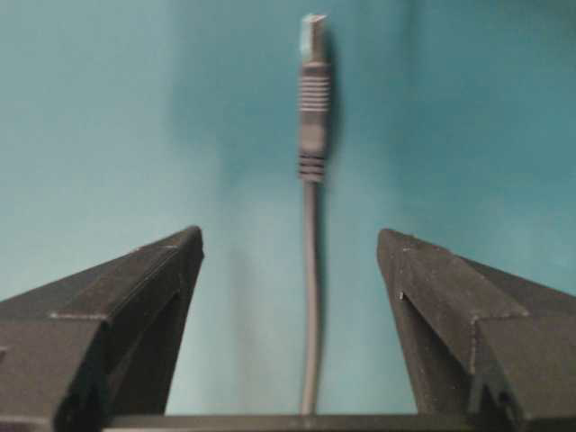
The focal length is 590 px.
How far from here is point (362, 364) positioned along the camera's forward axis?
0.689 ft

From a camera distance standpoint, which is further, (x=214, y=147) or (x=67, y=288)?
(x=214, y=147)

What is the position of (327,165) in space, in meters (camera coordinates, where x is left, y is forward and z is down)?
(-0.013, 0.183, -0.019)

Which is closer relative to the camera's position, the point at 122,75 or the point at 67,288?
the point at 67,288

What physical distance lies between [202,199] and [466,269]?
10.2 centimetres

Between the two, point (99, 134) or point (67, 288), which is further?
point (99, 134)

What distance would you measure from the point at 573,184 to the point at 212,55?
118 millimetres

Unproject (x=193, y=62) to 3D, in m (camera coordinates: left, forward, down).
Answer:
(0.027, 0.173, -0.048)

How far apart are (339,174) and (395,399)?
89 millimetres

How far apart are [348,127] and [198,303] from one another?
0.079 m

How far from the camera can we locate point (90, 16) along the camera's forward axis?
0.169m

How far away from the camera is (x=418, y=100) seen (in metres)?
0.175

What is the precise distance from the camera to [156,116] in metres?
0.179

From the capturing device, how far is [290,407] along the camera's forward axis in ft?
0.715

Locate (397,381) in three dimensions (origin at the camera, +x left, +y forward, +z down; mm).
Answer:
(-41, 212, 57)

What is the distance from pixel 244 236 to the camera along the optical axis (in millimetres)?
193

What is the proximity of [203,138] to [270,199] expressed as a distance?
0.029 metres

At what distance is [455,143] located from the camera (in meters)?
0.179

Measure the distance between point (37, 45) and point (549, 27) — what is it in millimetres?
149

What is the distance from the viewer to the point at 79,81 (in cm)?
17.6

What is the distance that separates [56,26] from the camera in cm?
17.1
